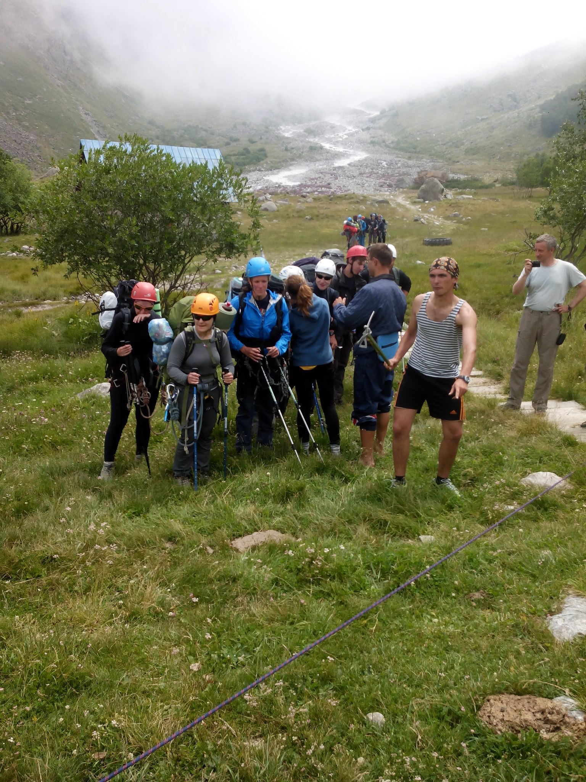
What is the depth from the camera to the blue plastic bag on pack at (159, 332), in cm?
582.0
